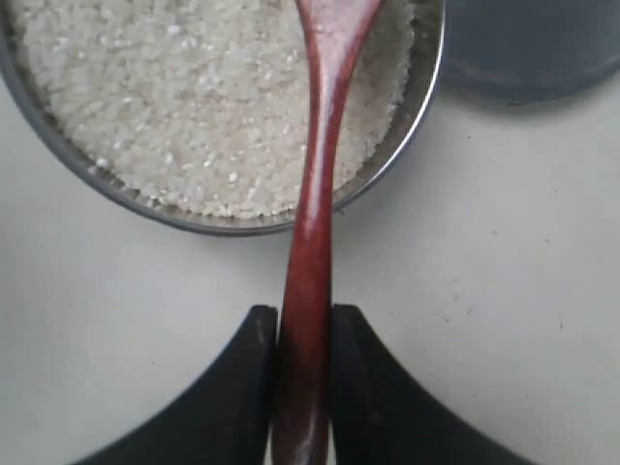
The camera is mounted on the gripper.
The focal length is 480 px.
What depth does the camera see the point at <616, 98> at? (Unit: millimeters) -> It's 270 millimeters away.
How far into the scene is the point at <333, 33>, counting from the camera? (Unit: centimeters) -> About 11.3 centimeters from the camera.
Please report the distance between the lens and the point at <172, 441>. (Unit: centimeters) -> Estimated at 6.3 centimeters.
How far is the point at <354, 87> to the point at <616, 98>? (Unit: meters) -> I get 0.187 meters.
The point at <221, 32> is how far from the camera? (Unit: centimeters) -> 16.0 centimeters, roughly.
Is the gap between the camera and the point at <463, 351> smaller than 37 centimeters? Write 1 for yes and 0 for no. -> 1
